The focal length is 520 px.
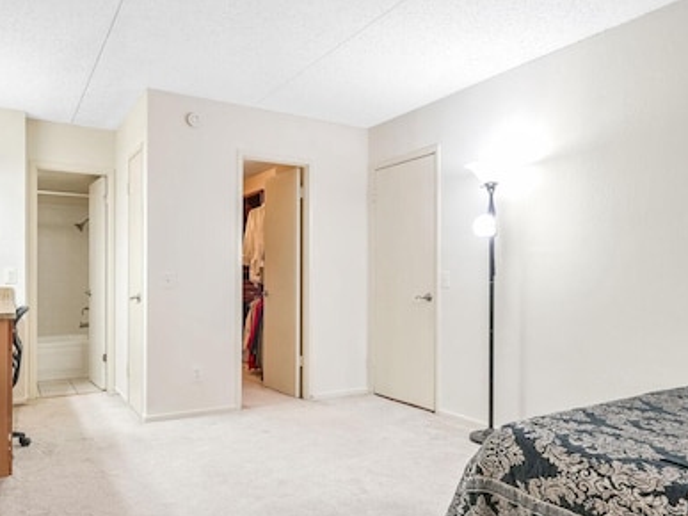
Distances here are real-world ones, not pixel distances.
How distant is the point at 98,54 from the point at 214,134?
1073mm

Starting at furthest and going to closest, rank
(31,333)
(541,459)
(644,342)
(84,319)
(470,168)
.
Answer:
(84,319), (31,333), (470,168), (644,342), (541,459)

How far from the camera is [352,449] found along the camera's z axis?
3.22 m

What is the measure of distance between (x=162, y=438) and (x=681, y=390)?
2.89 m

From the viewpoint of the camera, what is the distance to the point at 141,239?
3.92m

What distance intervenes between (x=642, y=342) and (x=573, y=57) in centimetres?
171

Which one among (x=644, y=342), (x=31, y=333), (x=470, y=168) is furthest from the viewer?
(x=31, y=333)

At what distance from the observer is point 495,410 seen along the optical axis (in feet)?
11.8

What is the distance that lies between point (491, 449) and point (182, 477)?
72.4 inches

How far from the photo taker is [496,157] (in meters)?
3.70

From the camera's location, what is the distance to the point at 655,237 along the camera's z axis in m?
2.84

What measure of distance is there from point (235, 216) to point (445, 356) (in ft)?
6.54

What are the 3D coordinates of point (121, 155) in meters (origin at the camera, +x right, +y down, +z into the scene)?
(-2.03, -0.93, 4.60)

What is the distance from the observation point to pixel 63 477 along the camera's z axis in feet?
8.63

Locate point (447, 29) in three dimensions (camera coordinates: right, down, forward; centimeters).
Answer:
(57, -128, 302)

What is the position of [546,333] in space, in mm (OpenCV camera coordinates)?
(1264, 482, 3334)

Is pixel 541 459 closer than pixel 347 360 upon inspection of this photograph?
Yes

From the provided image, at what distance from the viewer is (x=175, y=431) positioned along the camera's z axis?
137 inches

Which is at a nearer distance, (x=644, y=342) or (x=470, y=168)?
(x=644, y=342)

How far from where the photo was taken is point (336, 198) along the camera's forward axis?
4704mm

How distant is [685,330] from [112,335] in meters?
4.38

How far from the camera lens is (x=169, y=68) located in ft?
11.3

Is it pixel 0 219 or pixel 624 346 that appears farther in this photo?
pixel 0 219
